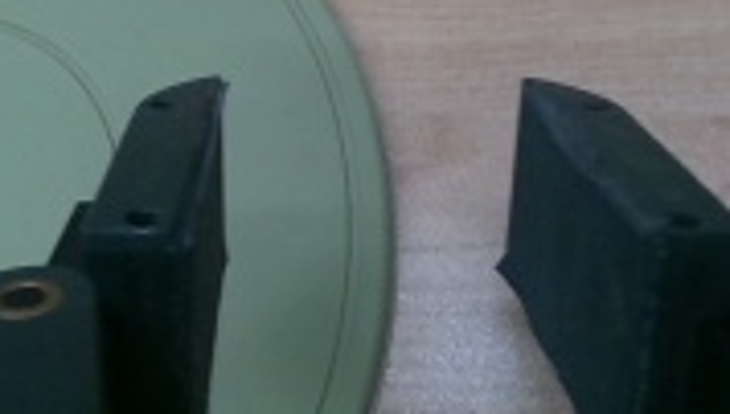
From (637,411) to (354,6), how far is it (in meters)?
0.085

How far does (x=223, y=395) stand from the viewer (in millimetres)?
123

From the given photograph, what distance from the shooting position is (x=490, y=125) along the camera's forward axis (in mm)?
133

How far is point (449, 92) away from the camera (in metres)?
0.136

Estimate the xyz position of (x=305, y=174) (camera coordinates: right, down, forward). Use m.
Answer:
(-0.009, -0.005, 0.130)

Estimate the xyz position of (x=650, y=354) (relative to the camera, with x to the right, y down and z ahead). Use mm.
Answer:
(23, 12, 76)

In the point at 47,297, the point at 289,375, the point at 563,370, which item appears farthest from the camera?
the point at 289,375

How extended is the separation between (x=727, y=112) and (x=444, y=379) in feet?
0.178

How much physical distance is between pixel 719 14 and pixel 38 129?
0.348ft

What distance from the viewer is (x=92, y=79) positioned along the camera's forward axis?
0.463ft

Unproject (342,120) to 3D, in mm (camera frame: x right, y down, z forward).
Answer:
(-4, -13, 132)

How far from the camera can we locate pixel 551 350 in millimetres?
96

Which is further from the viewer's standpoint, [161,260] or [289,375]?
[289,375]

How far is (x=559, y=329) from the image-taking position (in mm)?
92

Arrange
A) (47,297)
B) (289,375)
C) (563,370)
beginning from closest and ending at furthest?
1. (47,297)
2. (563,370)
3. (289,375)

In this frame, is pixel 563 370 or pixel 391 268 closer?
pixel 563 370

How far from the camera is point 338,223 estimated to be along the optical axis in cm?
12.7

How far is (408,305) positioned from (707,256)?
0.060 m

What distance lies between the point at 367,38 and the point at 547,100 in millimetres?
52

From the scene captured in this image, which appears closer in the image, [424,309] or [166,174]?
[166,174]

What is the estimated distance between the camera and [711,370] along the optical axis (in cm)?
7.7

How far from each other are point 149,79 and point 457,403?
6.7 cm

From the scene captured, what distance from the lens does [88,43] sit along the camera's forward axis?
14.3cm
